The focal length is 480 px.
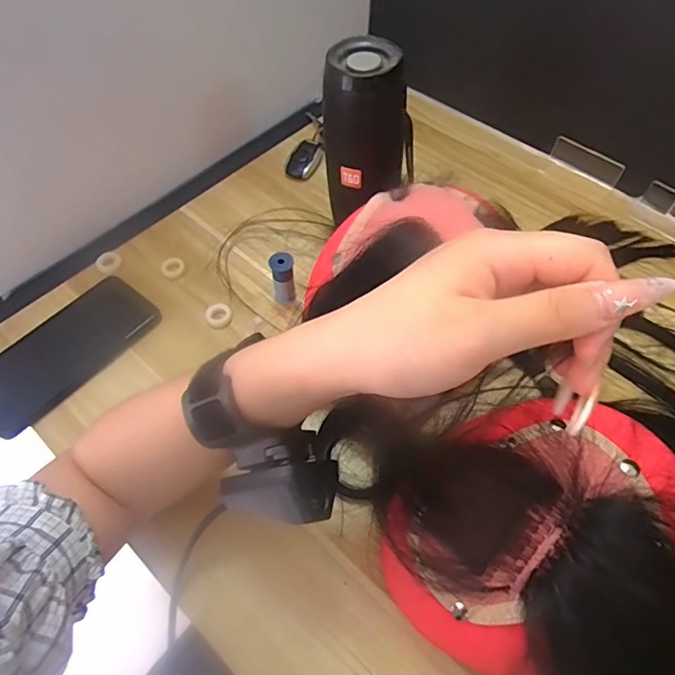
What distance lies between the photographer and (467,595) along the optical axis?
9.95 inches

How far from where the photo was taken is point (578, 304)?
172mm

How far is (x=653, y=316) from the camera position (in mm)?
468

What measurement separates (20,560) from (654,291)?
0.993 feet

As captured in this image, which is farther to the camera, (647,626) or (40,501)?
(40,501)

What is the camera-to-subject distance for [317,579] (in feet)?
1.124

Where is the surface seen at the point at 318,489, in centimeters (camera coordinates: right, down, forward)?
(-0.9, 7.6, 24.3)

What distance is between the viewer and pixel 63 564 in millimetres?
253

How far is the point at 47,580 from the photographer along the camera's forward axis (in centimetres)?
23.8

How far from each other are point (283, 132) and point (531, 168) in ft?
1.020

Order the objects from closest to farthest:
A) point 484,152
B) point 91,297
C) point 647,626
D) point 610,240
point 647,626, point 91,297, point 610,240, point 484,152

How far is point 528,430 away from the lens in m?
0.282

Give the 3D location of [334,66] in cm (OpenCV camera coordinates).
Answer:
(-0.2, -20.9, 37.4)

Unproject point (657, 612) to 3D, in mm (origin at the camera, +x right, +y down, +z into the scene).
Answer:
(156, 134, 237)

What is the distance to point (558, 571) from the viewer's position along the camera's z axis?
0.239 metres

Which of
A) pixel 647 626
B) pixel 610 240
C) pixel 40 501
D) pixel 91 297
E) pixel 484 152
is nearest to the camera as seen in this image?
pixel 647 626

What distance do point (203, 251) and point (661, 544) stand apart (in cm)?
44.7

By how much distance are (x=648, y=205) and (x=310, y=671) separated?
0.554 metres

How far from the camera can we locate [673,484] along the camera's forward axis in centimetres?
25.0

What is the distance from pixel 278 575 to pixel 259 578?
1.3cm

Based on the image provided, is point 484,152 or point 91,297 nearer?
point 91,297

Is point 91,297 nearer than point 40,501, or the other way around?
point 40,501
